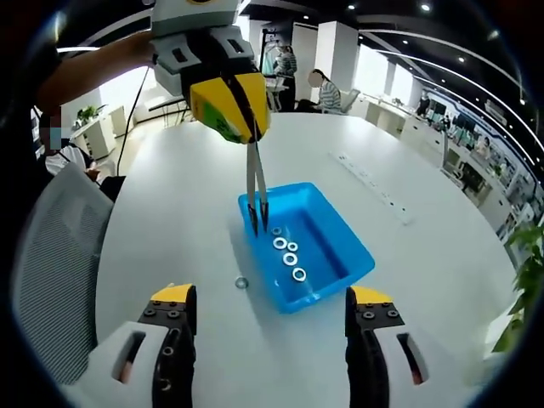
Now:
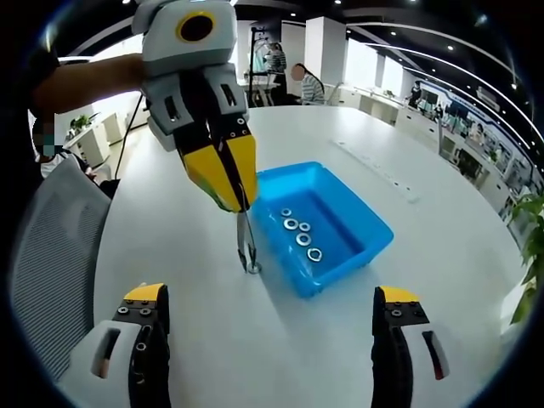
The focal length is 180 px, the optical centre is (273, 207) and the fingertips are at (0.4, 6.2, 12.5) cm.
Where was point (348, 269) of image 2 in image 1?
[329, 293]
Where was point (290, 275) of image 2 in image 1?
[274, 294]
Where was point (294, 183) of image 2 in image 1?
[287, 203]
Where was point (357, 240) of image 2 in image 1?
[341, 265]
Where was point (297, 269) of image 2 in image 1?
[281, 288]
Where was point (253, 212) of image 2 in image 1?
[246, 230]
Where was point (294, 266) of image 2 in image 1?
[278, 285]
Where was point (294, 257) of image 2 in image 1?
[279, 277]
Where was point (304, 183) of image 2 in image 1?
[297, 203]
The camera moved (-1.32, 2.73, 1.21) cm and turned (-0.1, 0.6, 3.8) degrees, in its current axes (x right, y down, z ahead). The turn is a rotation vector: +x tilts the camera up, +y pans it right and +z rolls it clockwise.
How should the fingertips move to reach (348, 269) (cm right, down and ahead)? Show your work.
In image 1: (329, 293)
Lens distortion: too large to triangulate
Depth ≈ 14.1 cm
Right of the camera ≈ 6.6 cm
Down from the camera ≈ 5.4 cm
Offset = (right, down, depth) − fingertips = (6.6, 5.4, 14.1) − (0.4, 6.2, 12.5) = (6.2, -0.8, 1.6) cm
Would the fingertips close on that exact spot? no
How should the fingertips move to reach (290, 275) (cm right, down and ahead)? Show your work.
In image 1: (274, 294)
Lens distortion: too large to triangulate
Depth ≈ 18.0 cm
Right of the camera ≈ 1.8 cm
Down from the camera ≈ 7.2 cm
Offset = (right, down, depth) − fingertips = (1.8, 7.2, 18.0) − (0.4, 6.2, 12.5) = (1.4, 1.0, 5.5) cm
Would the fingertips close on that exact spot? no
